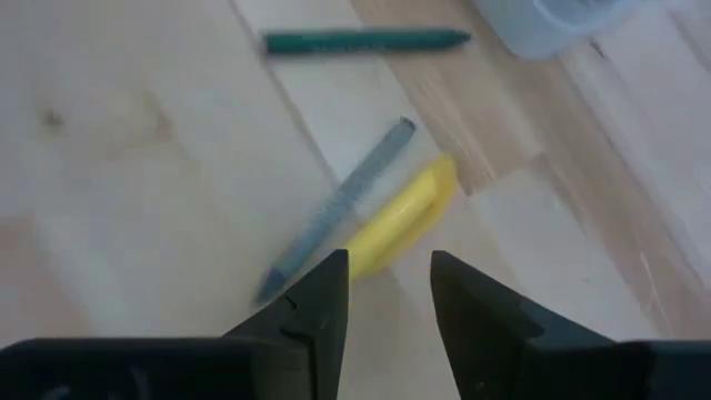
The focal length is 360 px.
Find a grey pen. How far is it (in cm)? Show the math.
Location: (339, 211)
Edge pixels: (256, 302), (410, 121)
Size in the image = √((410 - 256)² + (302 - 121)²) = 238 px
Physical size ≈ 9.1 cm
Distance = focal length · physical size / size in the image = 360 · 9.1 / 238 = 13.8 cm
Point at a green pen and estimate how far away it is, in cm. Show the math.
Location: (368, 41)
Edge pixels: (263, 43), (470, 37)
Size in the image = √((470 - 263)² + (43 - 37)²) = 207 px
Physical size ≈ 8.8 cm
Distance = focal length · physical size / size in the image = 360 · 8.8 / 207 = 15.3 cm
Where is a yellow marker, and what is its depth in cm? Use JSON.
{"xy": [400, 217], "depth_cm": 13.2}
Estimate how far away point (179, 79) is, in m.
0.134
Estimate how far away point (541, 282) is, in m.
0.147
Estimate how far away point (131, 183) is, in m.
0.125
